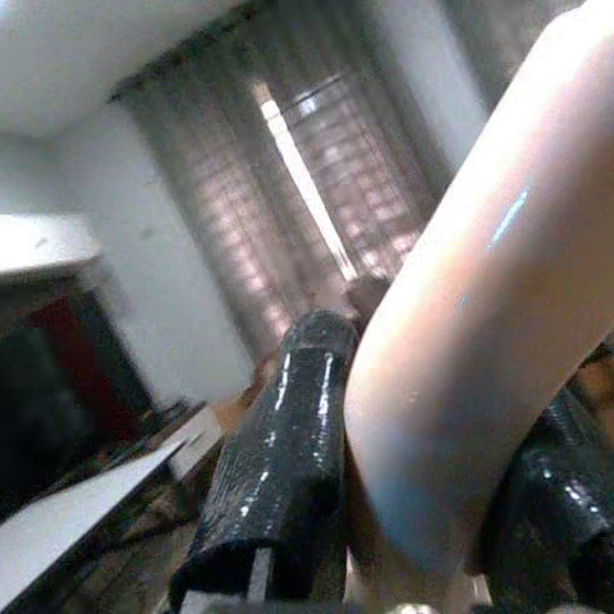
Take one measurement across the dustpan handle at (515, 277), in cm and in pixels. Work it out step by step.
Real size ≈ 2.4 cm
Edge pixels: (434, 216), (599, 341)
Size in pixels = √((599 - 434)² + (341 - 216)²) = 207 px
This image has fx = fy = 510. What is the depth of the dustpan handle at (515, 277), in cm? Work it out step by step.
Depth = focal length × real size / size in pixels = 510 × 2.4 / 207 = 5.9 cm
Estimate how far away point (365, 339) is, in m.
0.067
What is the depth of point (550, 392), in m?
0.060
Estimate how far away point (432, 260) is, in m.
0.060
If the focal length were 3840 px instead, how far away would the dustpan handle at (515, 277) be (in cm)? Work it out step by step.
Depth = focal length × real size / size in pixels = 3840 × 2.4 / 207 = 44.5 cm
